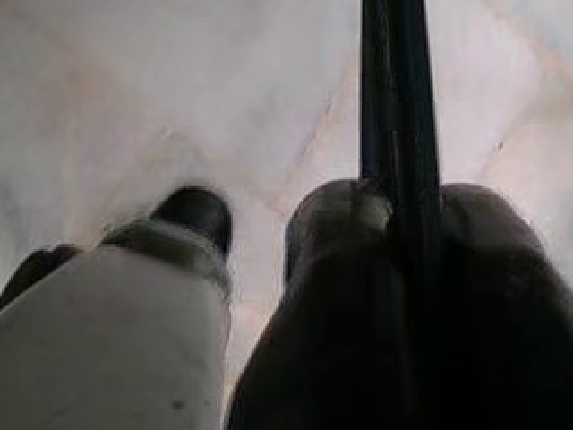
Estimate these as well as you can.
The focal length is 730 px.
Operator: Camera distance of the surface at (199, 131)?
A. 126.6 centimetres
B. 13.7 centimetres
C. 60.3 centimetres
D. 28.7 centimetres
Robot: C
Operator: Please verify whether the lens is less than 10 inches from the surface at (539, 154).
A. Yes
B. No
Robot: B
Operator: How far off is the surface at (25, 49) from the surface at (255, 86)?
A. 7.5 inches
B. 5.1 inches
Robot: A
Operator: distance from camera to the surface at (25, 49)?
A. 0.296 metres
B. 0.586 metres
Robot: B
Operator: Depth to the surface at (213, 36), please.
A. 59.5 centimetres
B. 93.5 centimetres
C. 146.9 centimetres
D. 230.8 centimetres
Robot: A
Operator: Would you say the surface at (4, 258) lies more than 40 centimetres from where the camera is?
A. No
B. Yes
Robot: B
